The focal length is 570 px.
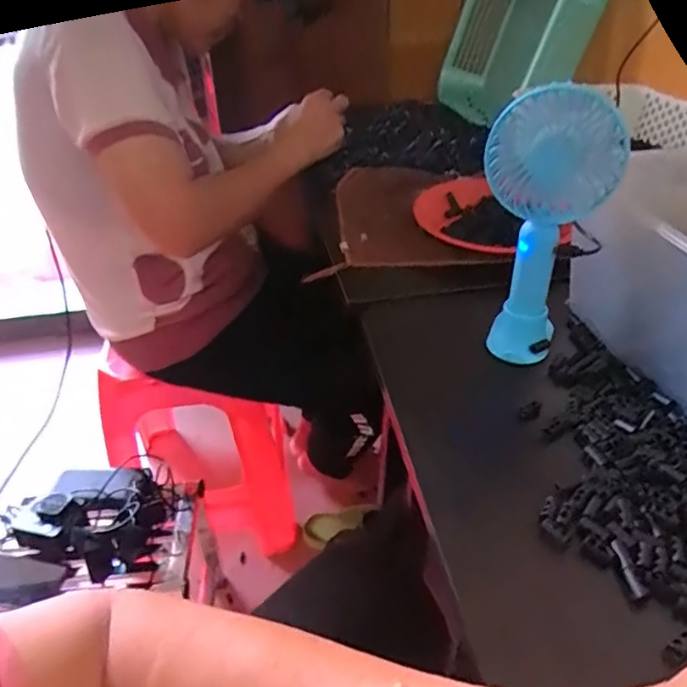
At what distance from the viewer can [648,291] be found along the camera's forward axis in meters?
0.469

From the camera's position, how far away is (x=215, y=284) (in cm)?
90.0

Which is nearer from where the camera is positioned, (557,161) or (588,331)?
(557,161)

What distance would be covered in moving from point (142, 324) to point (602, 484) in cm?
69.5

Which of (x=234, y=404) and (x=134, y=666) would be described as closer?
(x=134, y=666)

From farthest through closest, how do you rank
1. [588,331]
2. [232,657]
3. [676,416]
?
[588,331], [676,416], [232,657]

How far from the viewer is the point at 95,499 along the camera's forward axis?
2.849ft

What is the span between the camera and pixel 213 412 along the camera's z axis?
58.47 inches

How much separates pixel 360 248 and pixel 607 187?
1.022ft

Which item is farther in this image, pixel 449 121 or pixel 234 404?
pixel 234 404

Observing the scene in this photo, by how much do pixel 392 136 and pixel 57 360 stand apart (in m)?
1.176

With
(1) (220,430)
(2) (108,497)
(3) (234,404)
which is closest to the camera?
(2) (108,497)

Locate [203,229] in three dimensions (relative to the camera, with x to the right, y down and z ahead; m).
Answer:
(-0.225, -0.184, 0.923)

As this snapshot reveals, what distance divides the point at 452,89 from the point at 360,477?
914mm

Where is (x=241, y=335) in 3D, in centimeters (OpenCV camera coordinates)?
(-16.8, -1.3, 94.1)

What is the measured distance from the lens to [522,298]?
511 mm

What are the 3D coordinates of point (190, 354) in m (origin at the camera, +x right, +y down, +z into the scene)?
(-0.246, 0.017, 0.918)

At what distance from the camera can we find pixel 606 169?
440 millimetres

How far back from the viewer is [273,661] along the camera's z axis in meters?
0.257

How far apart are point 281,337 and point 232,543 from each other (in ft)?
1.564

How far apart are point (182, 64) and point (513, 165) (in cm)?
83.7

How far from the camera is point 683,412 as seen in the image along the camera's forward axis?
0.422m

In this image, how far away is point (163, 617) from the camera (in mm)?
283
